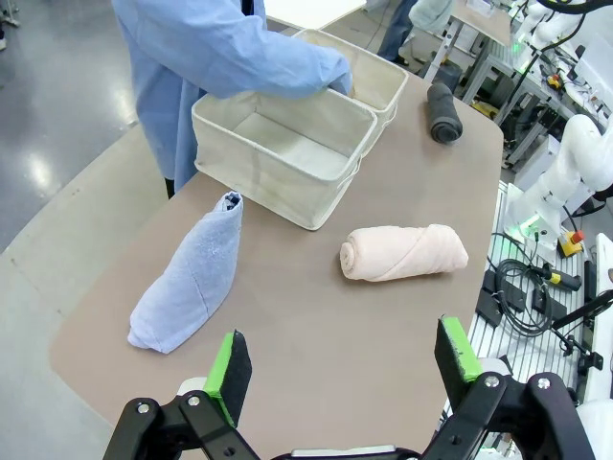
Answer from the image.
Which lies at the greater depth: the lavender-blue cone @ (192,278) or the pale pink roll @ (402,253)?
The pale pink roll is the farther one.
